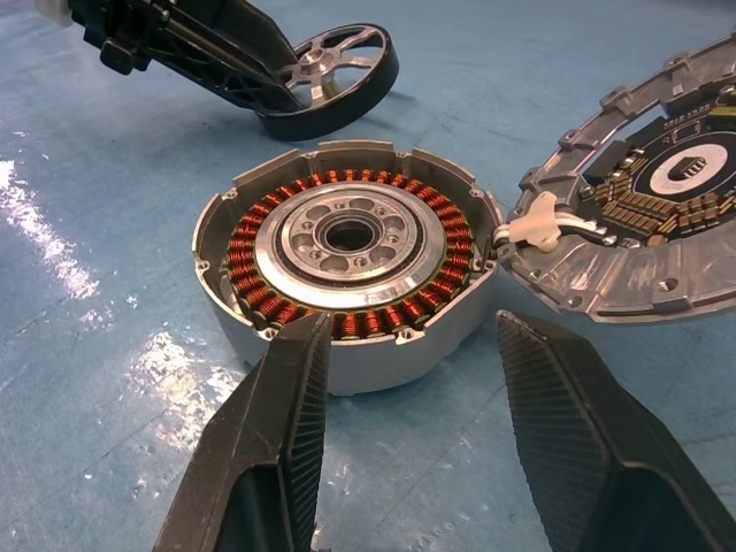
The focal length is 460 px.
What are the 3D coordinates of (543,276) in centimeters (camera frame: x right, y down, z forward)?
(4.4, 0.0, 11.2)

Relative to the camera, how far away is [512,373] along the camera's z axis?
10.2cm

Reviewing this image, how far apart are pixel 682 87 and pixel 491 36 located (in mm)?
262

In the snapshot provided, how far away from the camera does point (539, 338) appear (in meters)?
0.085

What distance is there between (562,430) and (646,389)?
0.084 m

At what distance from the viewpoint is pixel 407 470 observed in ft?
0.414

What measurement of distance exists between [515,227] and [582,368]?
0.217ft

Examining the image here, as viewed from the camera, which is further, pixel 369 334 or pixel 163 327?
pixel 163 327

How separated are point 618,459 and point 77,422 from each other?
0.148 meters

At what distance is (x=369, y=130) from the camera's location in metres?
0.263

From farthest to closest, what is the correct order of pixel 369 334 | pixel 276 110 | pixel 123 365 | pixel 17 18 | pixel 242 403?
pixel 17 18
pixel 276 110
pixel 123 365
pixel 369 334
pixel 242 403

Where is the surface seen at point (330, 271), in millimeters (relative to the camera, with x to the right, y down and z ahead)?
(-10, -2, 142)

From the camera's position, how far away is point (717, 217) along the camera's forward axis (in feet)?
0.306

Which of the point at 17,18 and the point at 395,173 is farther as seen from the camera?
the point at 17,18

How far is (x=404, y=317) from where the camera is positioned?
129 mm

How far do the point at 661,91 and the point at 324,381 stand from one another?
0.420ft

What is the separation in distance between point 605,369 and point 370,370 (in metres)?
0.060

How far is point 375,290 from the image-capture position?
0.437ft

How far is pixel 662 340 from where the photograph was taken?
148 mm

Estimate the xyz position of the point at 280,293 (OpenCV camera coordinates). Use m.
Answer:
(-0.025, 0.005, 0.136)

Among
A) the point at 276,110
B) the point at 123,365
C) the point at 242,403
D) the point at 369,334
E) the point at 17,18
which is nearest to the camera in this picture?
the point at 242,403

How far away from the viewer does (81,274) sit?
7.30 inches

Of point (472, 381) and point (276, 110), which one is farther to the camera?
point (276, 110)
